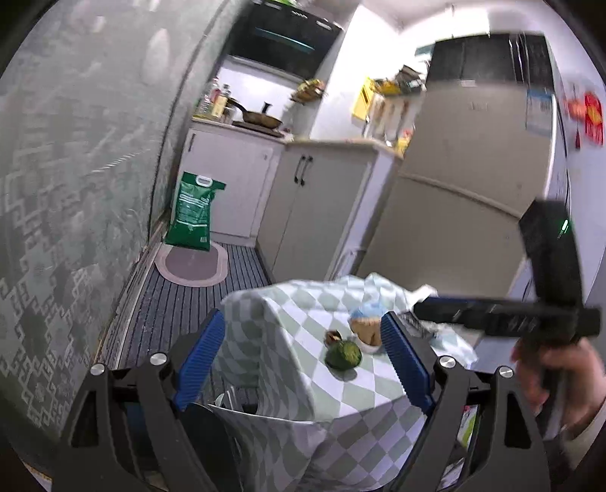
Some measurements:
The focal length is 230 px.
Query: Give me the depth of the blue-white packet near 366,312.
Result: 10.6 inches
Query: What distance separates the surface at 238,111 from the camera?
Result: 56.1 inches
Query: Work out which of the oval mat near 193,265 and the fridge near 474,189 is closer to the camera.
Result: the fridge
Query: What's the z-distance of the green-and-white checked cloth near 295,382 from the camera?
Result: 6.8 inches
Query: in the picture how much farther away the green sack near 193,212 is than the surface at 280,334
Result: 38.4 inches
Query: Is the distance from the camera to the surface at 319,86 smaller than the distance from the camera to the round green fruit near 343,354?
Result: no
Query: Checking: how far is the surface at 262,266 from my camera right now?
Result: 52.3 inches
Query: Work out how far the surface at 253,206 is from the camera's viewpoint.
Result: 55.7 inches
